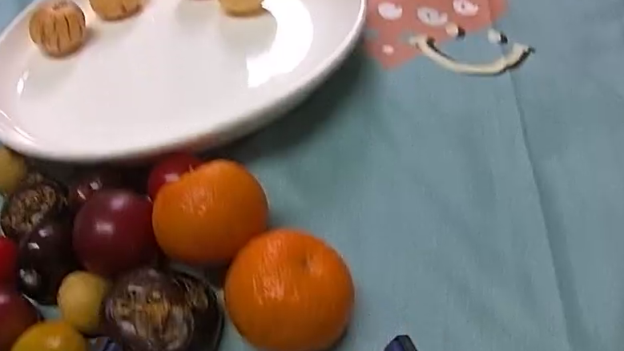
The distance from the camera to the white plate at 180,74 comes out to 29.0 cm.
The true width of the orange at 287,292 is 4.5 cm.
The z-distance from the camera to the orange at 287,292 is 16.2 cm.
